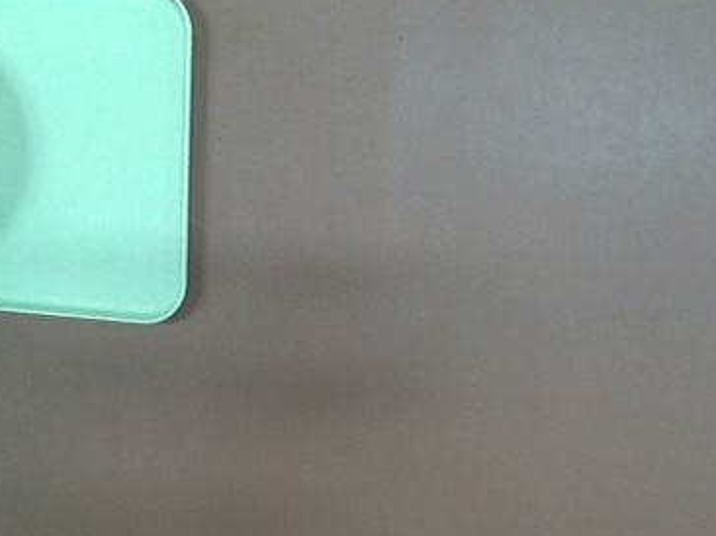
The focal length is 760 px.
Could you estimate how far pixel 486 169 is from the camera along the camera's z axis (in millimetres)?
596

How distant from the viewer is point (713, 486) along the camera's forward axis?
59.8 cm

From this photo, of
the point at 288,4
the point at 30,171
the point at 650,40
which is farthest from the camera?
the point at 30,171

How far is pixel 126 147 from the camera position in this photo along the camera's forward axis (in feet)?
2.082

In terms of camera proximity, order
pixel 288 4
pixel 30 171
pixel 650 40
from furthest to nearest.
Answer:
pixel 30 171
pixel 288 4
pixel 650 40

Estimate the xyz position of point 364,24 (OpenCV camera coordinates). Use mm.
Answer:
(7, -186, 597)

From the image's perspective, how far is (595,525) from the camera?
0.616m

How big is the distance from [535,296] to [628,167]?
0.124 metres

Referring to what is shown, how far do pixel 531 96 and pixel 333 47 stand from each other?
15.7cm

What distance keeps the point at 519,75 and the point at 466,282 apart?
166 mm

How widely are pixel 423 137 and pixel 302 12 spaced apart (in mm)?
132

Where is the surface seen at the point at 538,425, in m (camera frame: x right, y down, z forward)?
(0.151, 0.131, 0.613)

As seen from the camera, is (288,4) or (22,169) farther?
(22,169)

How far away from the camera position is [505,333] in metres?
0.609

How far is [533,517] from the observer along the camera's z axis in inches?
24.53

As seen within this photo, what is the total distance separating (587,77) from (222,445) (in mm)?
425

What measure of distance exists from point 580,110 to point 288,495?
0.400m

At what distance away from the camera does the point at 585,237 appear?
0.591m

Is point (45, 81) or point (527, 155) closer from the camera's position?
point (527, 155)

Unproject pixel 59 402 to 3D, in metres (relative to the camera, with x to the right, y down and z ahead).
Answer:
(-0.256, 0.117, 0.670)

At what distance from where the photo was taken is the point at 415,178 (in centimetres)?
60.5

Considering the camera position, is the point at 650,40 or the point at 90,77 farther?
the point at 90,77

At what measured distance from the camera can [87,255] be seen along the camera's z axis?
0.649m
